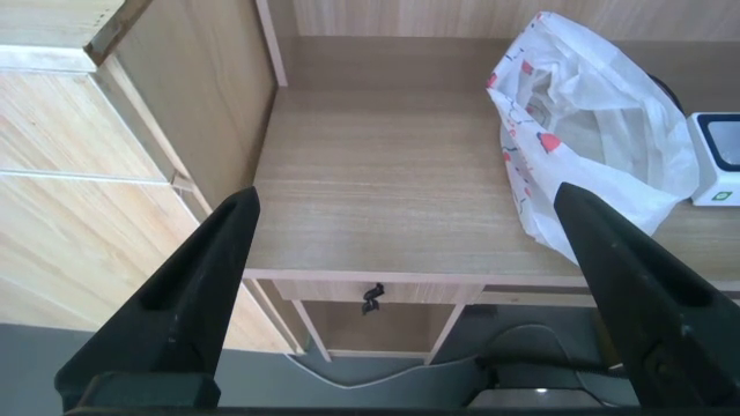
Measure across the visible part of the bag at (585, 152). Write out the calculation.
Physical size ~ 26.2 cm
Edges: (498, 65), (658, 224)
Size in pixels = sqrt((658 - 498)**2 + (224 - 65)**2) = 226 px
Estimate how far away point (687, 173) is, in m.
0.43
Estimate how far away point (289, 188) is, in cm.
50.1
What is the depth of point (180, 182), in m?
0.39
